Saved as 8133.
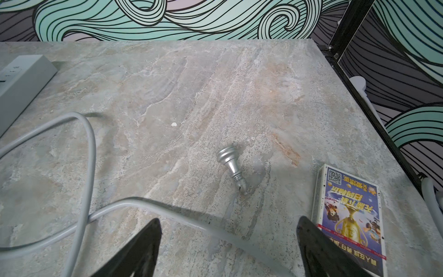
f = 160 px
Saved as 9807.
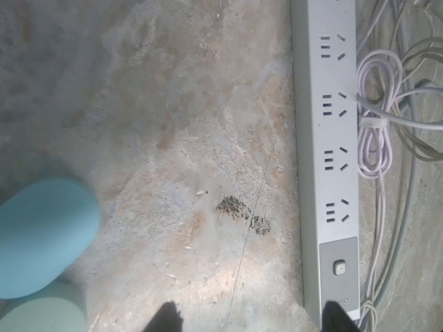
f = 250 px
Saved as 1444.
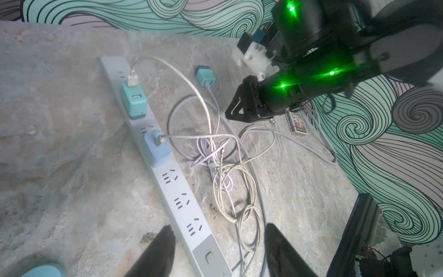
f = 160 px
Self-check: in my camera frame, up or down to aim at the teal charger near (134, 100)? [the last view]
up
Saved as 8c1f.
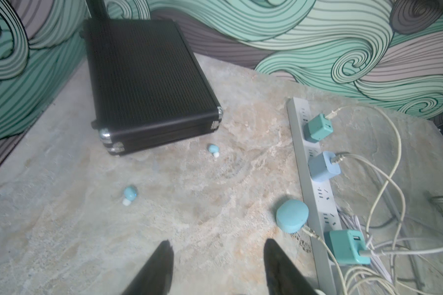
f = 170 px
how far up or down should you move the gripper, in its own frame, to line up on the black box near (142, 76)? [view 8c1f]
up by 6.3cm
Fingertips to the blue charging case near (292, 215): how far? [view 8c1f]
~23.0cm
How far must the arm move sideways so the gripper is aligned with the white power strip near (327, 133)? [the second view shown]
right by 6.4cm
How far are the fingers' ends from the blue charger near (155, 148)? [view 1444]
~16.5cm
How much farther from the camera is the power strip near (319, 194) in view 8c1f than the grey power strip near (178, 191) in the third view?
5.9cm
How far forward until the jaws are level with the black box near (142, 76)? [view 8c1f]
~28.2cm
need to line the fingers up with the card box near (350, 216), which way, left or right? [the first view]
right
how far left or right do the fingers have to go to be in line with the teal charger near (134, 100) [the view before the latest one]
left by 12.4cm
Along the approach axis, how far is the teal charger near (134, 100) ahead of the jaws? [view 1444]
~16.7cm
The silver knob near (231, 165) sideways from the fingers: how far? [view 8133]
right by 0.6cm
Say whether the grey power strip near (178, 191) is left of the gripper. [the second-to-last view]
yes
